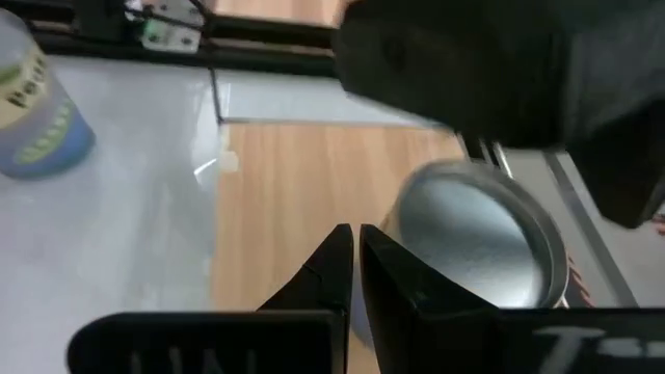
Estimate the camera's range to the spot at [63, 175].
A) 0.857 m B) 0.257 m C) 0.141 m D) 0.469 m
B)
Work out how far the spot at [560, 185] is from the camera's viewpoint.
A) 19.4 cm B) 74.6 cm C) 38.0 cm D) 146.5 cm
D)
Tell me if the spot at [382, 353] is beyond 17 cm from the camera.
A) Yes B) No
B)
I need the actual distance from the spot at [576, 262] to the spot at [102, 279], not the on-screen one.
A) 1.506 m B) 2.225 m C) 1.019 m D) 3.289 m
A)
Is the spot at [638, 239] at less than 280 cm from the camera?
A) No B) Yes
B)
